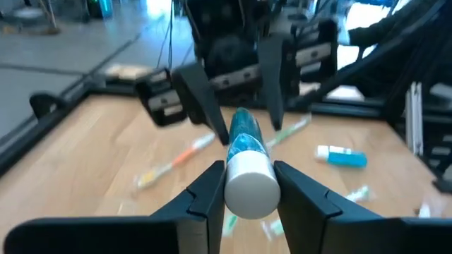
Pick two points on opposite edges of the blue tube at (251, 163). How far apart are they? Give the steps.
True size: about 1.9 cm
Edge pixels: (226, 163), (271, 163)
Apparent size = 271 - 226 = 45 px
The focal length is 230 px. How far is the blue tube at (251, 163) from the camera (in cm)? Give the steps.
Distance from the camera = focal length * true size / apparent size = 230 * 1.9 / 45 = 9.7 cm
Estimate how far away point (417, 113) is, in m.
0.49
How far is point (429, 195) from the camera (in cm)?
38.0
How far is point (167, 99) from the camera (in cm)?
21.2
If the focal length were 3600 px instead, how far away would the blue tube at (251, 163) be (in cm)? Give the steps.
Distance from the camera = focal length * true size / apparent size = 3600 * 1.9 / 45 = 152.0 cm
